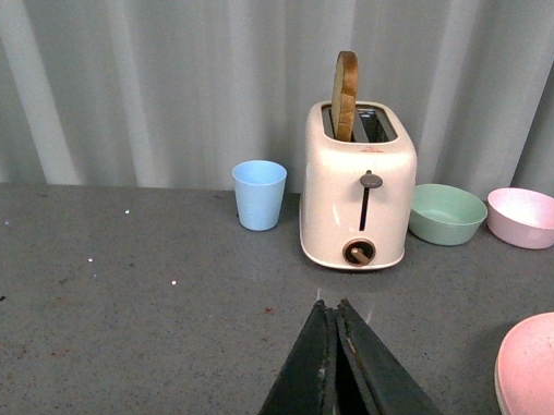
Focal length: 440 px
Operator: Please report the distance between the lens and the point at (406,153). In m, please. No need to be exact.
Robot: Maybe 0.48 m.
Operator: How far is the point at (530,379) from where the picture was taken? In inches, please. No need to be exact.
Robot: Close to 16 in.
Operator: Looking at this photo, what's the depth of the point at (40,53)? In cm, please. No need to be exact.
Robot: About 64 cm.
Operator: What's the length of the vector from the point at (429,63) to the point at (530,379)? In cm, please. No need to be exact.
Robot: Estimated: 43 cm.
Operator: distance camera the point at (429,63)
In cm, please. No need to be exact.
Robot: It's roughly 63 cm from the lens.
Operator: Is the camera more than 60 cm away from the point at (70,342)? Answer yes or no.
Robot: No.
